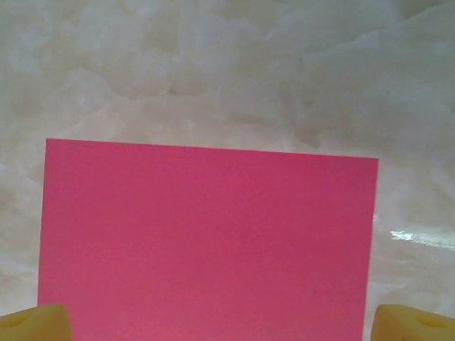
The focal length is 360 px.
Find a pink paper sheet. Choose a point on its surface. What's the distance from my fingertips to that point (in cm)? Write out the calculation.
Where the fingertips would meet: pixel (222, 321), depth ≈ 9.3 cm
Pink paper sheet: pixel (207, 269), depth ≈ 19.5 cm
Forward = object depth - fingertip depth = 19.5 - 9.3 = 10.2 cm
Right of the fingertips ≈ -0.7 cm
Down from the fingertips ≈ 1.0 cm
Total distance = sqrt(forward^2 + right^2 + down^2) = sqrt(10.2^2 + (-0.7)^2 + 1.0^2) = 10.3 cm
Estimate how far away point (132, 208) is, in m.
0.202
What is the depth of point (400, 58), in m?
0.174
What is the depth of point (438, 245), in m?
0.173
